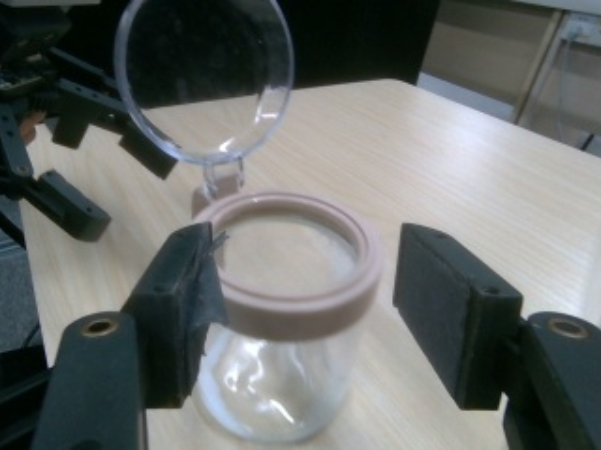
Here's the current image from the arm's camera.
As for the point at 21,89 and the point at 312,325, the farther away is the point at 21,89.
In camera coordinates, the point at 457,325 has a depth of 8.0 cm.
The point at 378,60 is at a depth of 127.8 cm.
The point at 479,190 appears at a camera distance of 41.9 cm.
Between the point at 325,201 and the point at 21,89, the distance is 18.2 cm.
Of the point at 325,201 and the point at 491,167, the camera is farther from the point at 491,167.
